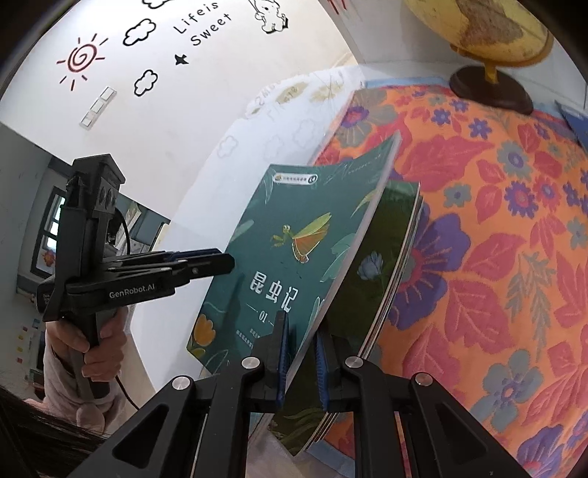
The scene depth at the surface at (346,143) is 24.7 centimetres.
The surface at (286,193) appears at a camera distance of 20.7 centimetres.
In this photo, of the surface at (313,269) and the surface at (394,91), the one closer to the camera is the surface at (313,269).
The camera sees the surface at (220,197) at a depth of 38.7 centimetres.
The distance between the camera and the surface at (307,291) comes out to 13.4 centimetres.
